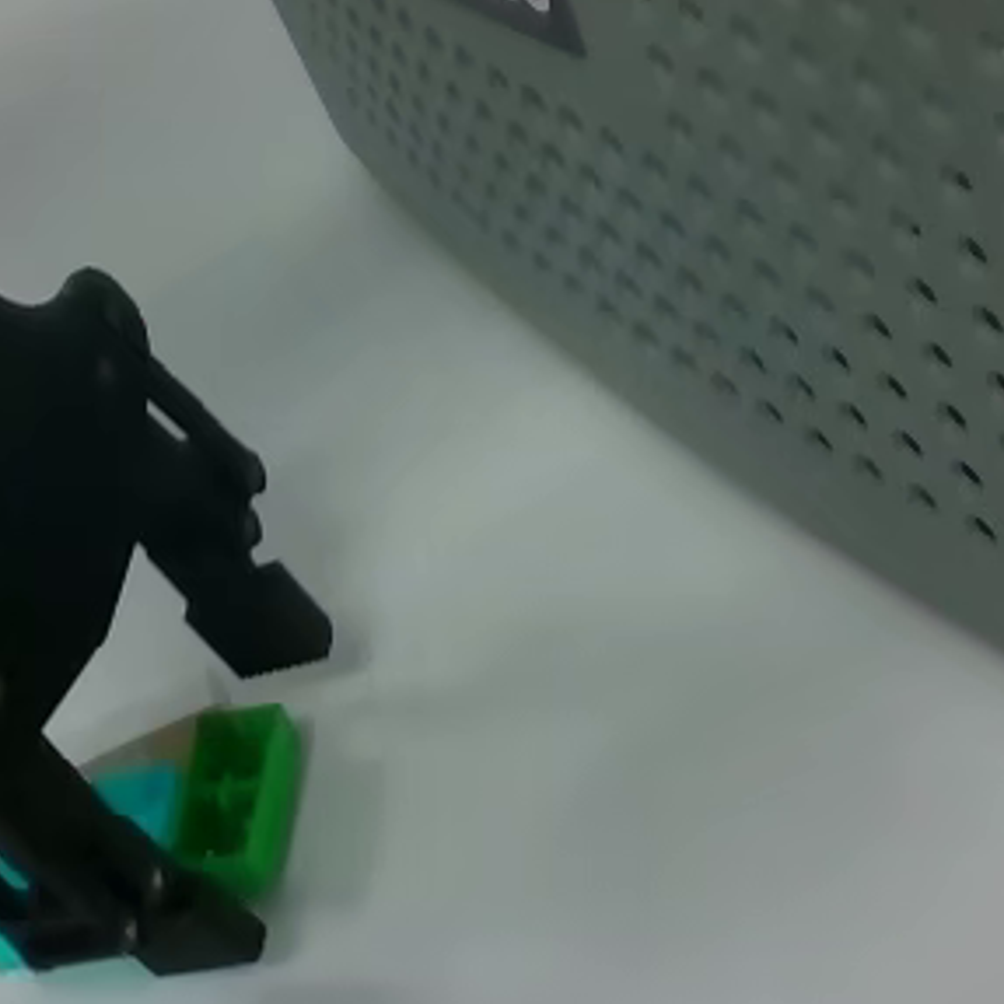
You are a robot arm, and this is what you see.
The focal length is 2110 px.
### Check whether the green block near column 246, row 764 measures more than 2 inches from side to side. Answer yes or no.
No.

